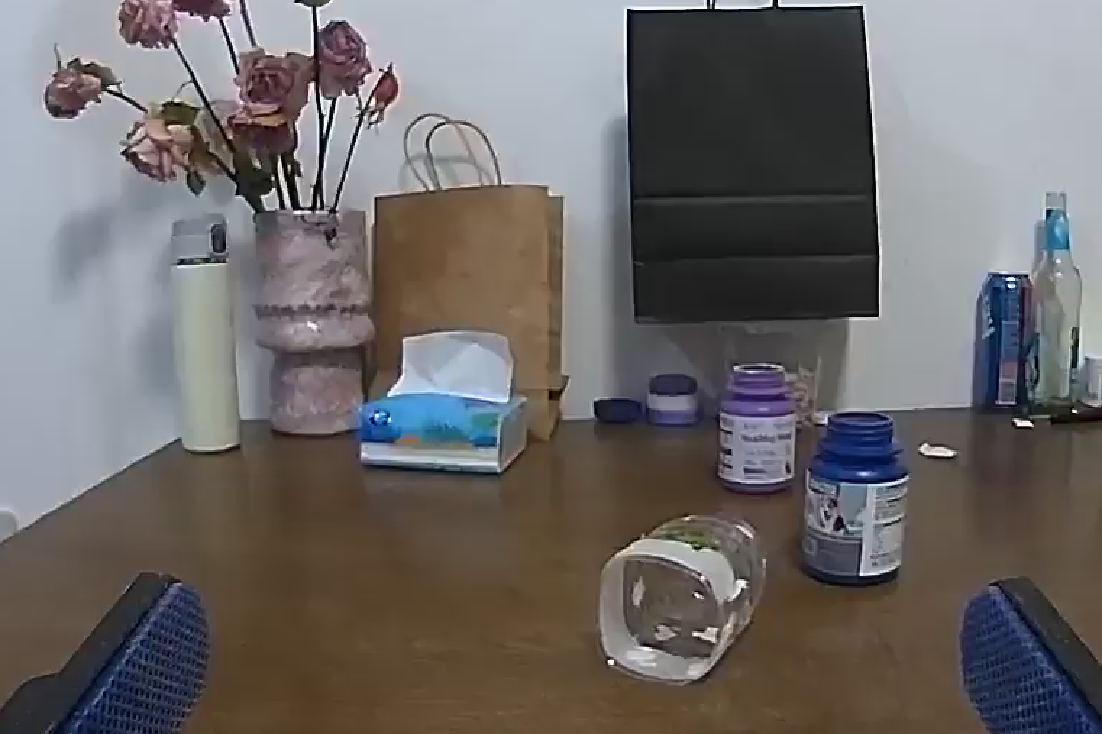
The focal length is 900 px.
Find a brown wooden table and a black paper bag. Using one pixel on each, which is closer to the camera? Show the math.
Brown wooden table: pixel (358, 705), depth ≈ 37.4 cm
Black paper bag: pixel (752, 162), depth ≈ 87.7 cm
Comparison: 37.4 < 87.7
Answer: brown wooden table
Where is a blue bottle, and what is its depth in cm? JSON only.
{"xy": [853, 498], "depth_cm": 49.9}
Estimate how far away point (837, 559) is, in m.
0.505
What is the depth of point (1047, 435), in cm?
85.8
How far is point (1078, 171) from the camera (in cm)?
101.0
